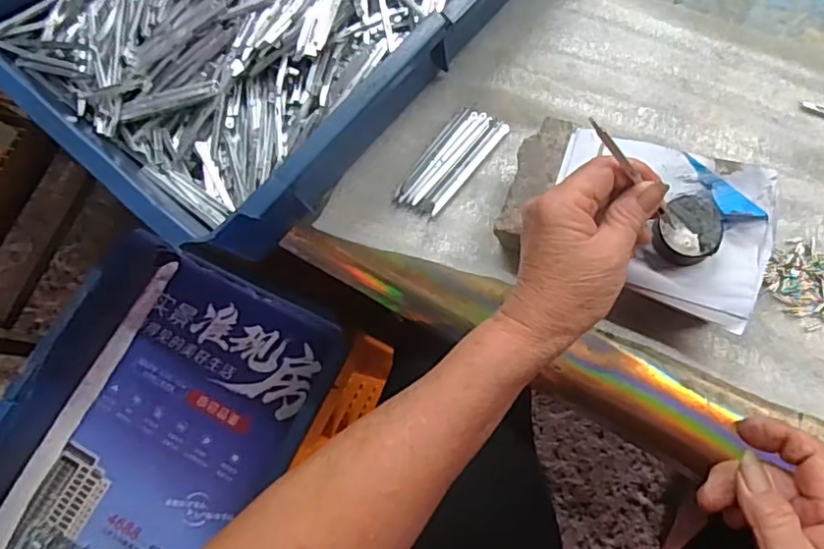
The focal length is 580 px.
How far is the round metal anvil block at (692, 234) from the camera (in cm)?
35.8
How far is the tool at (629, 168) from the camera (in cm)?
31.8
